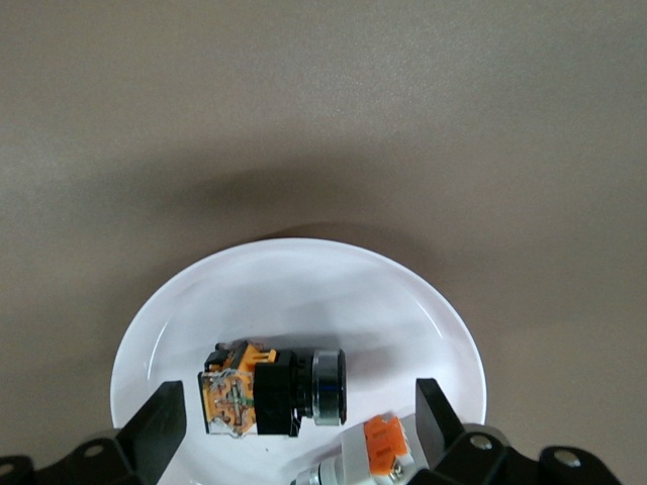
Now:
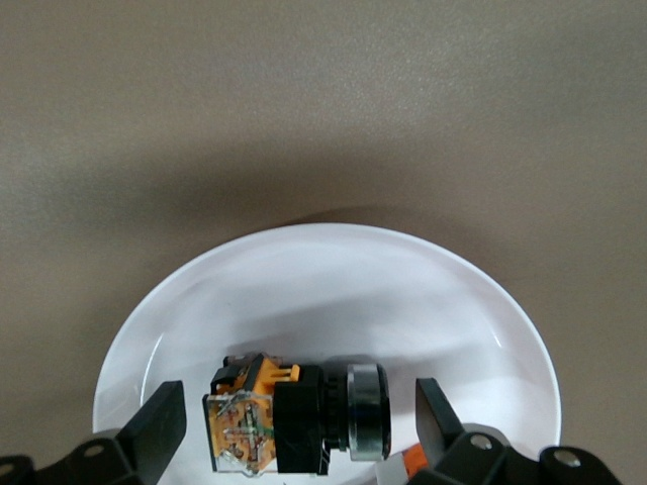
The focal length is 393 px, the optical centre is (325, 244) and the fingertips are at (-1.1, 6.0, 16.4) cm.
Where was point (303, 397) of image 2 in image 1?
[278, 375]
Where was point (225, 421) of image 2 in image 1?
[216, 393]
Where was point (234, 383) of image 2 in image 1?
[223, 363]
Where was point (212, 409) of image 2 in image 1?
[205, 383]
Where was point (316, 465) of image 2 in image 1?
[288, 428]
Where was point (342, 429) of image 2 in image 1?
[307, 400]
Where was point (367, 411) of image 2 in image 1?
[328, 386]
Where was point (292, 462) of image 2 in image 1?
[269, 426]
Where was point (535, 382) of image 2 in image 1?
[466, 363]
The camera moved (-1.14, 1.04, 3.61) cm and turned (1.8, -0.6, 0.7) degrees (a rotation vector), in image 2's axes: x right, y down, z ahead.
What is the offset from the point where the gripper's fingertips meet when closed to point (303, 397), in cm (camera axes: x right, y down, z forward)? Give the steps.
In image 1: (278, 375)
Lens distortion: small
With the camera's turn undone = (278, 375) rotated by (-1.8, 0.6, -0.7) degrees = (283, 389)
Shift in x = 283 - 303 = -20 px
Pixels from centre = 283 - 325 = -42 px
Depth = (focal length × move right - pixels from centre × move ahead) / shift = (393 × (-1.14) - (-42) × 3.61) / (-20) = (-448.02 - (-151.62)) / (-20) = -296.4 / (-20) = 14.8 cm
Right of the camera = (x - centre x) × depth / focal length = (303 - 325) × 14.8 / 393 = -0.8 cm
Down from the camera = (y - centre y) × depth / focal length = (397 - 244) × 14.8 / 393 = 5.8 cm
Offset = (right, down, depth) - fingertips = (-0.8, 5.8, 14.8) - (-1.1, 6.0, 16.4) = (0.3, -0.2, -1.6) cm
Between the fingers? yes
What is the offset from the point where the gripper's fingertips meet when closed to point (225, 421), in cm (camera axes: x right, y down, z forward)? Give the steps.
In image 1: (216, 393)
Lens distortion: small
With the camera's turn undone = (216, 393) rotated by (-1.8, 0.6, -0.7) degrees = (221, 408)
Shift in y = 408 - 421 = -13 px
Pixels from centre = 408 - 244 = 164 px
Depth = (focal length × move down - pixels from centre × move ahead) / shift = (393 × 1.04 - 164 × 3.61) / (-13) = (408.72 - 592.04) / (-13) = -183.32 / (-13) = 14.1 cm
Right of the camera = (x - centre x) × depth / focal length = (225 - 325) × 14.1 / 393 = -3.6 cm
Down from the camera = (y - centre y) × depth / focal length = (421 - 244) × 14.1 / 393 = 6.4 cm
Offset = (right, down, depth) - fingertips = (-3.6, 6.4, 14.1) - (-1.1, 6.0, 16.4) = (-2.5, 0.4, -2.3) cm
Between the fingers? maybe
